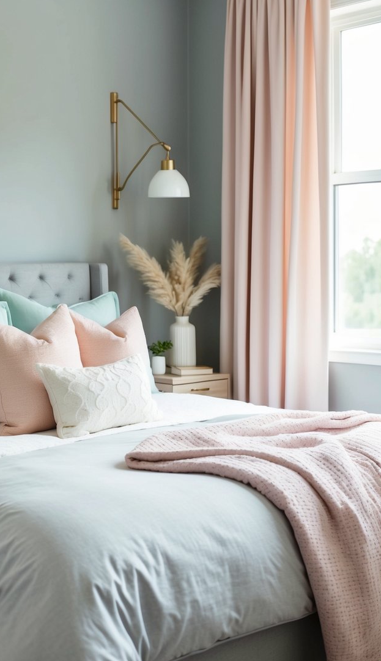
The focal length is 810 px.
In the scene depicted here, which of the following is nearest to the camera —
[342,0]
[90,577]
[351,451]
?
[90,577]

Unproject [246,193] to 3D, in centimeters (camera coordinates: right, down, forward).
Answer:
(28, -70, 407)

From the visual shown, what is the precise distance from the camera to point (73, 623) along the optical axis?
1.53m

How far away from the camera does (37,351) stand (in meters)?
2.83

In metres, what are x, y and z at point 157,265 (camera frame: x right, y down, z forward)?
(-0.17, -0.34, 4.18)

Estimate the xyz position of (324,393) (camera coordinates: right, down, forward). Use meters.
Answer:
(0.64, 0.30, 3.85)

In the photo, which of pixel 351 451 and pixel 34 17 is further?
pixel 34 17

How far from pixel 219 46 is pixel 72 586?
351cm

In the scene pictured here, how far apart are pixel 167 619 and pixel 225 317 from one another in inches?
107

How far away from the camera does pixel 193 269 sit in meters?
4.33

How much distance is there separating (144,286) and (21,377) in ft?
5.54

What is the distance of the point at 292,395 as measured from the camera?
3928mm

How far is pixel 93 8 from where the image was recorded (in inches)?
159

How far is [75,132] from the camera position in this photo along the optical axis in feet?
13.1

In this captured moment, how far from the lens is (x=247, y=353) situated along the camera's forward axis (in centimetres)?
420

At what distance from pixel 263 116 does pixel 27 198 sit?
1244 mm

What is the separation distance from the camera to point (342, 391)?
3925 mm

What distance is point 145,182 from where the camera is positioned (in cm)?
437

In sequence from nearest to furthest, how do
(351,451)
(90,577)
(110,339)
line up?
(90,577)
(351,451)
(110,339)

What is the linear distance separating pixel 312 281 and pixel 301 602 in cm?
214

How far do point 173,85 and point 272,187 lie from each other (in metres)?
1.01

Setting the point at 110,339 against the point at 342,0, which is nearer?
the point at 110,339

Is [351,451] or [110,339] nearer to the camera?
[351,451]
